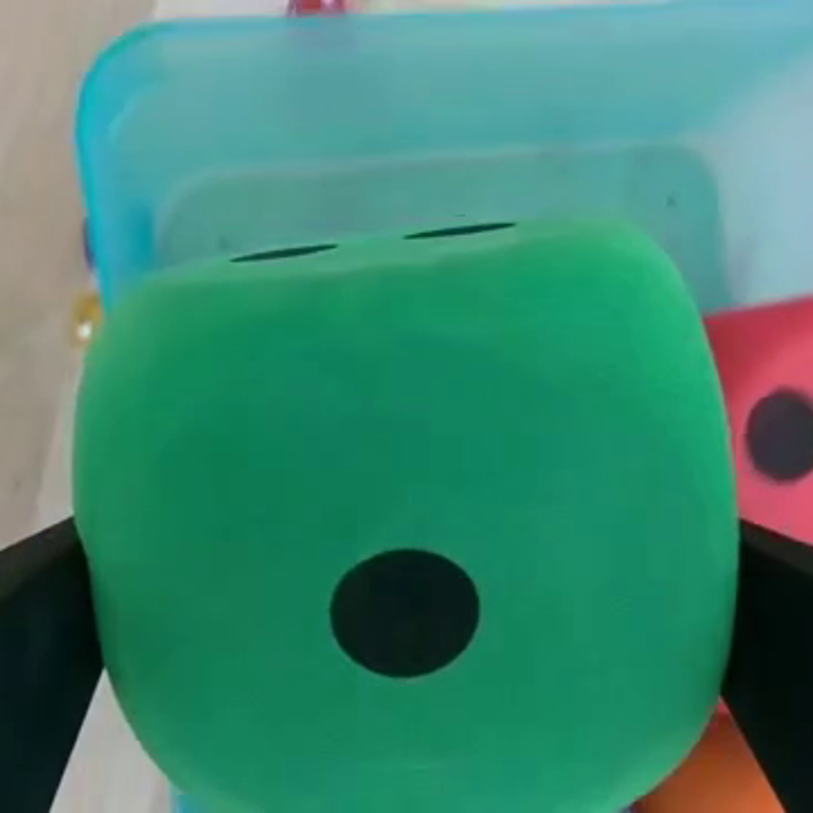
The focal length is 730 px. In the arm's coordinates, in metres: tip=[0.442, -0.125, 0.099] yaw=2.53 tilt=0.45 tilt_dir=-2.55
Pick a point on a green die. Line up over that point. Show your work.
Green die: pixel (403, 473)
Going straight down, the gripper lands at: (394, 532)
Gap right in the picture ≈ -0.008 m
Gap up in the picture ≈ 0.009 m
Picture right, in the arm's axes = (cos(yaw), sin(yaw)) = (cos(2.53), sin(2.53)) = (-0.819, 0.574)
Picture up, in the arm's axes = (-sin(yaw), cos(yaw)) = (-0.574, -0.819)
Move = gap right * picture right + gap up * picture up = -0.008 * (-0.819, 0.574) + 0.009 * (-0.574, -0.819) = (0.001, -0.012) m
Goal = tip + move = (0.442, -0.125) + (0.001, -0.012) = (0.443, -0.137) m
Length of the move = sqrt(0.001^2 + (-0.012)^2) = 0.012 m
Lined up before the move (within 0.02 m)? 0.012 < 0.02, so yes
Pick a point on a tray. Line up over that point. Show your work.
Tray: pixel (504, 114)
Going straight down, the gripper lands at: (394, 532)
Gap right in the picture ≈ 0.057 m
Gap up in the picture ≈ 0.110 m
Picture right, in the arm's axes = (cos(yaw), sin(yaw)) = (cos(2.53), sin(2.53)) = (-0.819, 0.574)
Picture up, in the arm's axes = (-sin(yaw), cos(yaw)) = (-0.574, -0.819)
Move = gap right * picture right + gap up * picture up = 0.057 * (-0.819, 0.574) + 0.110 * (-0.574, -0.819) = (-0.110, -0.057) m
Goal = tip + move = (0.442, -0.125) + (-0.110, -0.057) = (0.332, -0.182) m
Length of the move = sqrt((-0.110)^2 + (-0.057)^2) = 0.124 m
Lined up before the move (within 0.02 m)? 0.124 >= 0.02, so no
